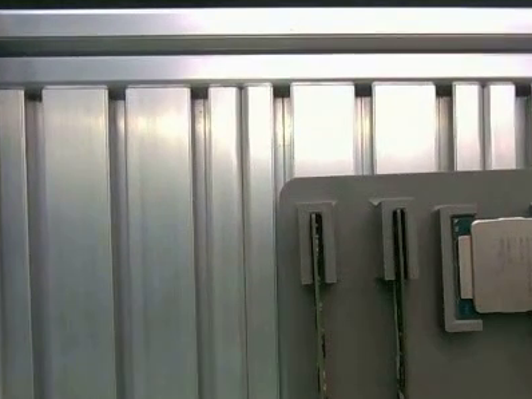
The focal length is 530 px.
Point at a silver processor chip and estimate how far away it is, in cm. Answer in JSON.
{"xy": [512, 247], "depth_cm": 23.9}
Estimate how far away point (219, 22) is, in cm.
25.3
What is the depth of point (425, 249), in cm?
25.1
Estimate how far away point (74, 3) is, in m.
1.08
